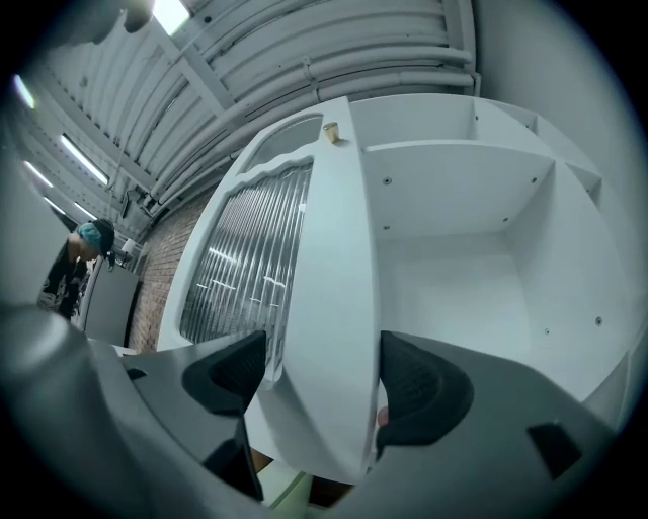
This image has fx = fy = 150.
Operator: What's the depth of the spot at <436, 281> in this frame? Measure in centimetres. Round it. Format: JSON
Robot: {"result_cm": 29}
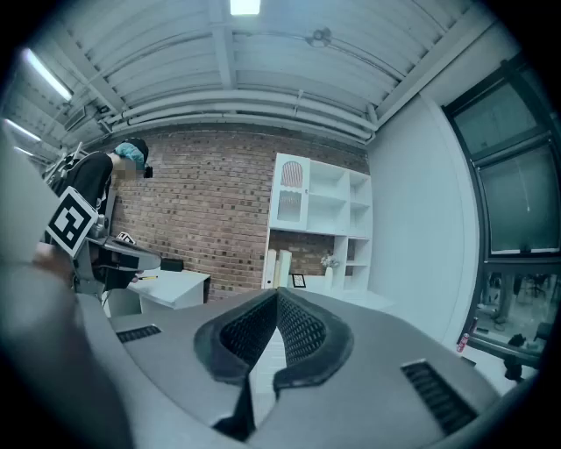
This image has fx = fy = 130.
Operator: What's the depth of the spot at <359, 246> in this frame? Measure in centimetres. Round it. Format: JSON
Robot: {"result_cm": 124}
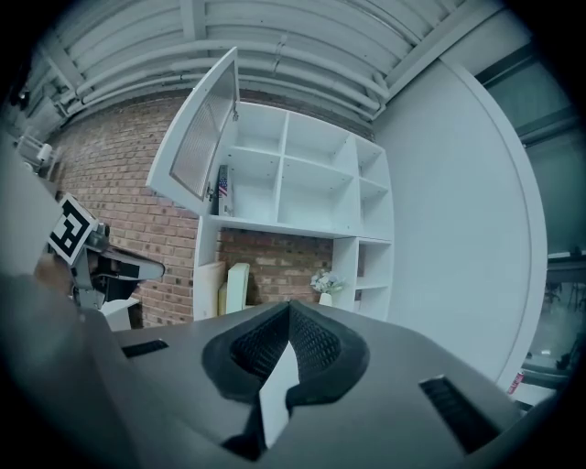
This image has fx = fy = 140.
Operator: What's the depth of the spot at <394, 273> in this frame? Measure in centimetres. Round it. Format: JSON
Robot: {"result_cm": 89}
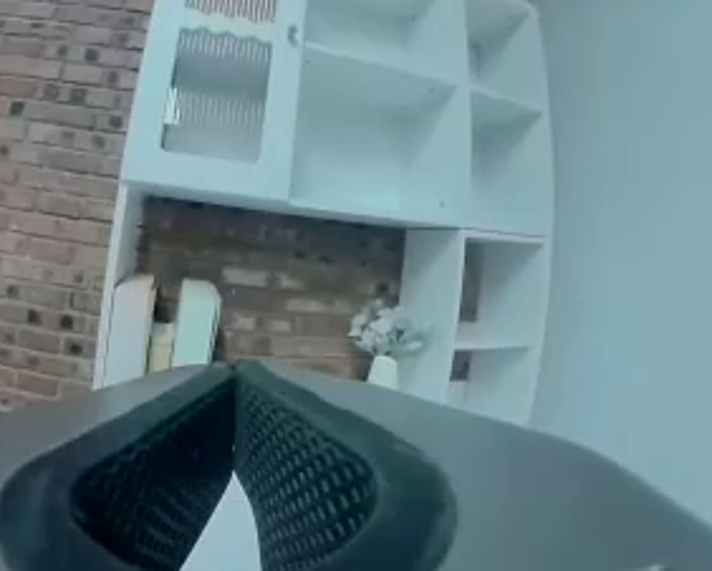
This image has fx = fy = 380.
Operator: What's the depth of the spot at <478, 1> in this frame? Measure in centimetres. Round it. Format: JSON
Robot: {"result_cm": 86}
